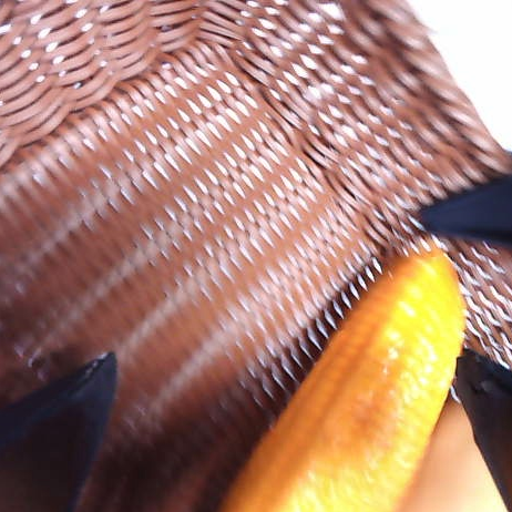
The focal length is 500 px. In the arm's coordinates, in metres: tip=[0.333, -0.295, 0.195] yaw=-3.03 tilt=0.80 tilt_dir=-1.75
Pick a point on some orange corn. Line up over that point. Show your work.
Orange corn: at (333, 468)
Where the gripper would land: (241, 401)
Gap right in the picture ≈ 0.018 m
Gap up in the picture ≈ -0.024 m
Picture right, in the arm's axes = (cos(yaw), sin(yaw)) = (cos(-3.03), sin(-3.03)) = (-0.994, -0.111)
Picture up, in the arm's axes = (-sin(yaw), cos(yaw)) = (0.111, -0.994)
Move = gap right × picture right + gap up × picture up = 0.018 × (-0.994, -0.111) + (-0.024) × (0.111, -0.994) = (-0.021, 0.022) m
Goal = tip + move = (0.333, -0.295) + (-0.021, 0.022) = (0.312, -0.273) m
Length of the move = √((-0.021)² + 0.022²) = 0.030 m
Lined up before moving (within 0.02 m)? 0.030 ≥ 0.02, so no
